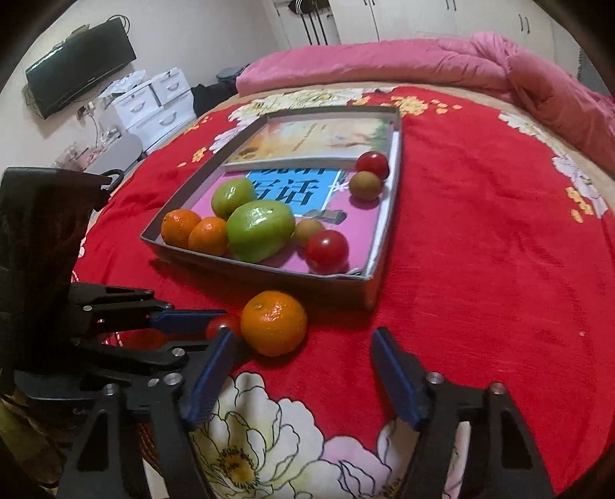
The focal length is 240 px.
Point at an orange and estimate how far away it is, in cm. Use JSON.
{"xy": [274, 321], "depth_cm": 12.8}
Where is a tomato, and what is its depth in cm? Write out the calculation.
Pixel: (325, 253)
Edge pixels: (305, 249), (348, 254)
Apparent span = sqrt((348 - 305)**2 + (254 - 249)**2) = 43 px
Real span ~ 2.7 cm
Distance from the camera = focal length * real span / apparent span = 240 * 2.7 / 43 = 15.1 cm
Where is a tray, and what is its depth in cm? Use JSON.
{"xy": [298, 156], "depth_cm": 24.9}
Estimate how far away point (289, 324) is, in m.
0.128
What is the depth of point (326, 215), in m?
0.195
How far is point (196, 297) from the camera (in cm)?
18.0
